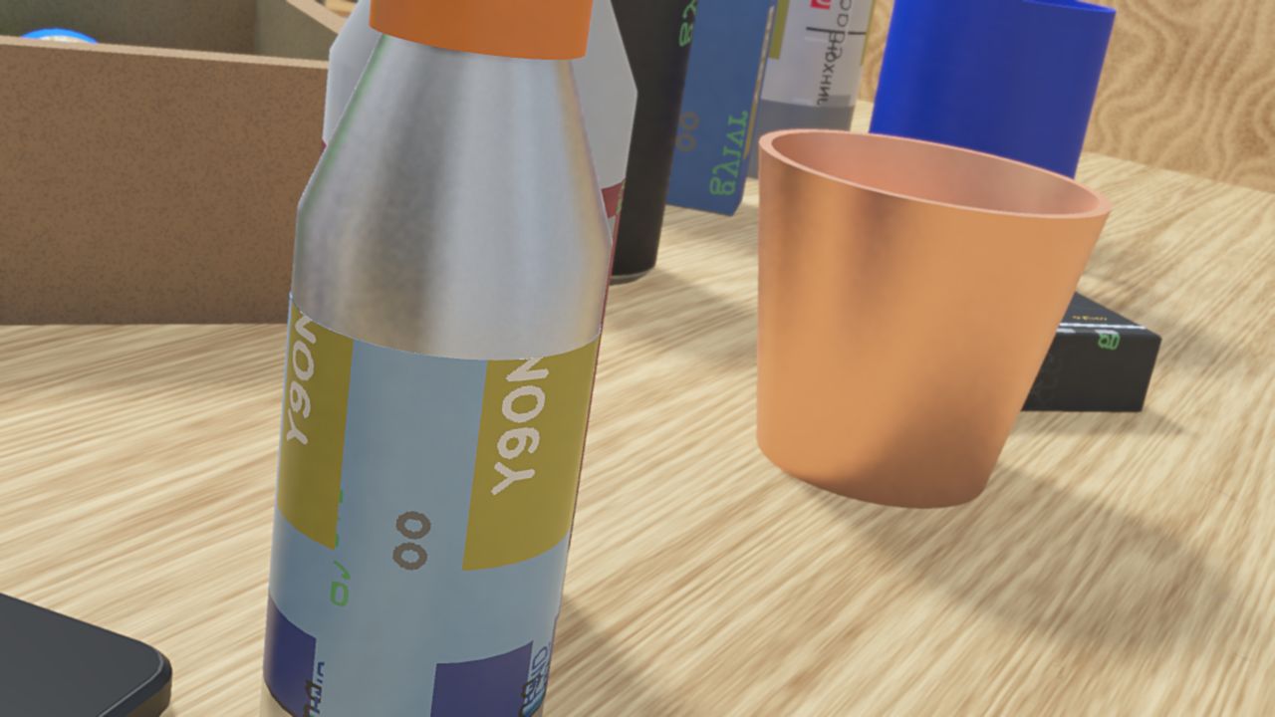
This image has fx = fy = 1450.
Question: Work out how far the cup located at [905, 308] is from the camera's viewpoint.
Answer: About 33.7 centimetres.

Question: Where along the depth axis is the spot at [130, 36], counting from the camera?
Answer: About 55.4 centimetres.

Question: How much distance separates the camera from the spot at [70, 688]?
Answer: About 22.5 centimetres.

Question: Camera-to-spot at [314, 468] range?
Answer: About 20.2 centimetres.

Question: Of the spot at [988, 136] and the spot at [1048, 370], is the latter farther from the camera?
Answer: No.

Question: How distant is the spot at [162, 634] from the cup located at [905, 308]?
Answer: About 17.7 centimetres.

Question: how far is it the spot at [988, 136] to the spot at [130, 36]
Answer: About 32.7 centimetres.

